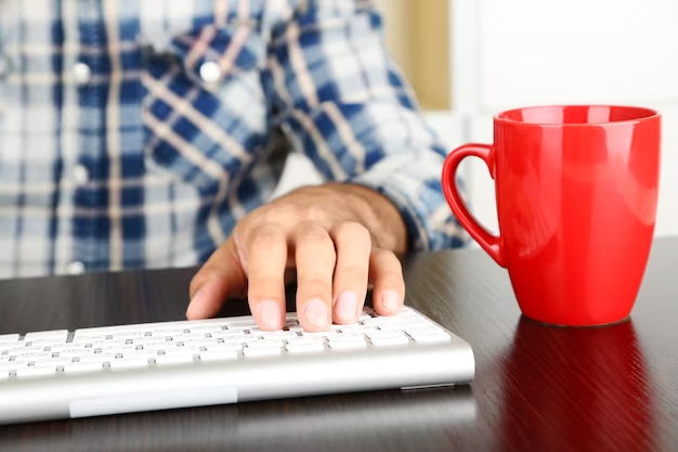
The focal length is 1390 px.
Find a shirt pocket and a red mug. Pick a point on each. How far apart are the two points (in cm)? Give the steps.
Shirt pocket: at (203, 103), depth ≈ 117.9 cm
Red mug: at (570, 207), depth ≈ 65.7 cm
Gap in the image plane ≈ 24.4 cm
Depth gap = 117.9 - 65.7 = 52.2 cm
Distance = sqrt(gap in the image plane^2 + depth gap^2) = sqrt(24.4^2 + 52.2^2) = 57.6 cm
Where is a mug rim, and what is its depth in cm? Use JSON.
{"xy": [542, 124], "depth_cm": 65.4}
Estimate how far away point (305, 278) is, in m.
0.68
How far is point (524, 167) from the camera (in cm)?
66.4
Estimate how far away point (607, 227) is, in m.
0.66
